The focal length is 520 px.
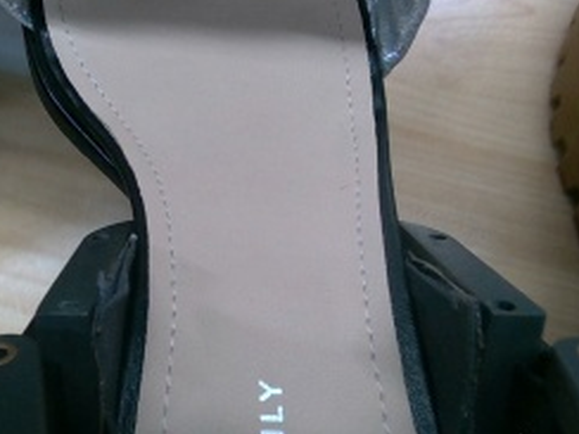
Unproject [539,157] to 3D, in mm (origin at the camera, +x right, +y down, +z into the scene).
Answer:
(89, -21, 200)

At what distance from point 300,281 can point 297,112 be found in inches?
1.27

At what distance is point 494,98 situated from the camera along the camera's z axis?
209 millimetres

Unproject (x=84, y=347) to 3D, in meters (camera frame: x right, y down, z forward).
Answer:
(-0.027, 0.017, 0.064)

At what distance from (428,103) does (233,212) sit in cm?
14.1

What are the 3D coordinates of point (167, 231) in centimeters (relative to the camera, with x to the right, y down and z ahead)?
(-2.0, 0.2, 8.4)

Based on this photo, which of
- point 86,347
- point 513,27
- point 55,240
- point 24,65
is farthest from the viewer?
point 513,27

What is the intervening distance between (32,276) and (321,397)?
0.433 ft

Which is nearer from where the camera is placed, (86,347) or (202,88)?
(86,347)

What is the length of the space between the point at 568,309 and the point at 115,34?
15.9 centimetres

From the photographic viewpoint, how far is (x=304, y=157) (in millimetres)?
94

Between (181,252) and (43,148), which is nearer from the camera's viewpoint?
(181,252)

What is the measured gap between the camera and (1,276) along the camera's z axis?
168mm

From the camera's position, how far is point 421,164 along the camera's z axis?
19.6 centimetres

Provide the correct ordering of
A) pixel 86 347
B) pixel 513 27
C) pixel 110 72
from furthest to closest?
pixel 513 27 > pixel 110 72 > pixel 86 347

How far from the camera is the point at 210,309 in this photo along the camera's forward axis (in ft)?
0.262

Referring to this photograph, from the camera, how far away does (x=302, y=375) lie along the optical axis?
0.077m

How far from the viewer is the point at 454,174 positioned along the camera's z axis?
0.639ft

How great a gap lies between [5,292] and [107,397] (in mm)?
121

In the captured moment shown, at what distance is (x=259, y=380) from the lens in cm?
7.6

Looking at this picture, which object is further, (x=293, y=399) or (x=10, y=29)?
(x=10, y=29)

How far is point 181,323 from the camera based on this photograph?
0.257 feet
